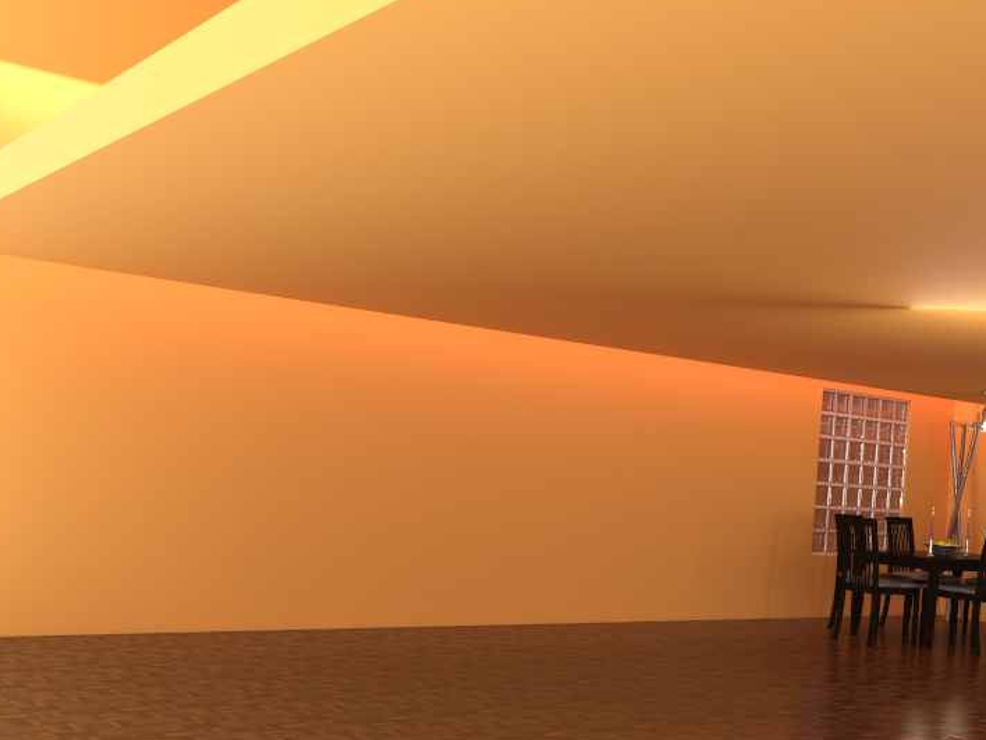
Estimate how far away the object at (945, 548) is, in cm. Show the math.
Edges: (927, 548), (961, 549)
True span ≈ 23.4 cm
Span in the image = √((961 − 927)² + (549 − 548)²) = 34 px
Focal length ≈ 1240 px
Depth = focal length × true span ÷ span in the image = 1240 × 23.4 ÷ 34 = 853.4 cm
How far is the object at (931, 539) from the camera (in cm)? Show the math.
Edges: (932, 508), (930, 555)
True span ≈ 30.9 cm
Span in the image = √((932 − 930)² + (555 − 508)²) = 47 px
Depth = focal length × true span ÷ span in the image = 1240 × 30.9 ÷ 47 = 815.2 cm
